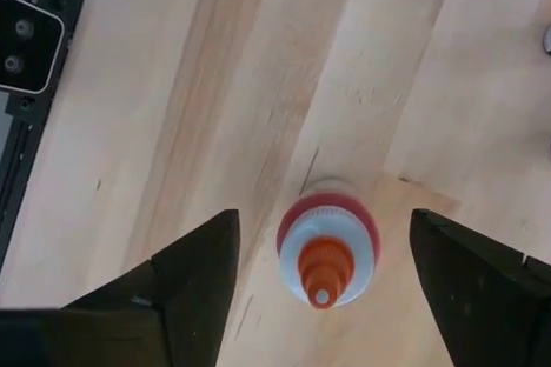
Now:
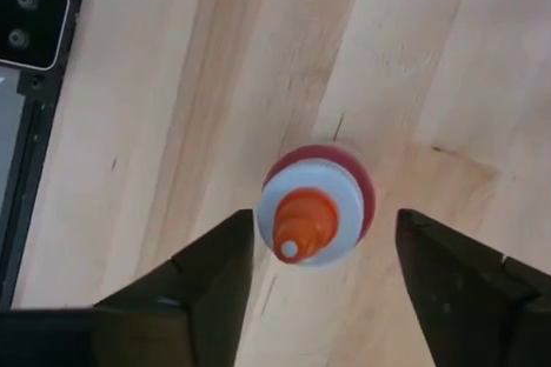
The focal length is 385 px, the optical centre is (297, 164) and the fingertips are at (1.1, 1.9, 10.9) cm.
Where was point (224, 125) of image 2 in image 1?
[207, 152]
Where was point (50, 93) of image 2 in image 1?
[38, 114]
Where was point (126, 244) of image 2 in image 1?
[107, 262]
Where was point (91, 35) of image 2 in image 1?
[82, 59]
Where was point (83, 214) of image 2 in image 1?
[65, 232]
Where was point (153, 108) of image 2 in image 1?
[139, 134]
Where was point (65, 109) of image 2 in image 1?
[52, 130]
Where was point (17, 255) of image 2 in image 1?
out of view
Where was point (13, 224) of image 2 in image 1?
out of view
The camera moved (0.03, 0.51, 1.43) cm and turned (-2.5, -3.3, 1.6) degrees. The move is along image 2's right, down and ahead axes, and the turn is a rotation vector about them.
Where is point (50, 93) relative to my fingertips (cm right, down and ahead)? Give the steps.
In image 1: (38, 114)
Lens distortion: small
With the camera's turn undone = (38, 114) rotated by (2.5, 3.3, -1.6) degrees = (66, 106)
Shift in x = 66 - 50 = 16 px
Pixels from centre = 66 - 297 = -231 px
Depth = (focal length * move right - pixels from centre * move ahead) / shift = (385 * 0.03 - (-231) * 1.43) / 16 = (11.55 - (-330.33)) / 16 = 341.88 / 16 = 21.4 cm
Right of the camera ≈ -13.9 cm
Down from the camera ≈ -4.0 cm
Offset = (right, down, depth) - fingertips = (-13.9, -4.0, 21.4) - (1.1, 1.9, 10.9) = (-15.0, -5.9, 10.5) cm
If I closed now, would that point be between the fingertips? no
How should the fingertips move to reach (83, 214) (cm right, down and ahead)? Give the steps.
In image 1: (65, 232)
Lens distortion: small
With the camera's turn undone = (65, 232) rotated by (2.5, 3.3, -1.6) degrees = (97, 219)
Shift in x = 97 - 83 = 14 px
Pixels from centre = 97 - 297 = -200 px
Depth = (focal length * move right - pixels from centre * move ahead) / shift = (385 * 0.03 - (-200) * 1.43) / 14 = (11.55 - (-286)) / 14 = 297.55 / 14 = 21.3 cm
Right of the camera = (x - centre x) * depth / focal length = (83 - 297) * 21.3 / 385 = -11.8 cm
Down from the camera = (y - centre y) * depth / focal length = (214 - 164) * 21.3 / 385 = 2.8 cm
Offset = (right, down, depth) - fingertips = (-11.8, 2.8, 21.3) - (1.1, 1.9, 10.9) = (-12.9, 0.9, 10.4) cm
If I closed now, would that point be between the fingertips? no
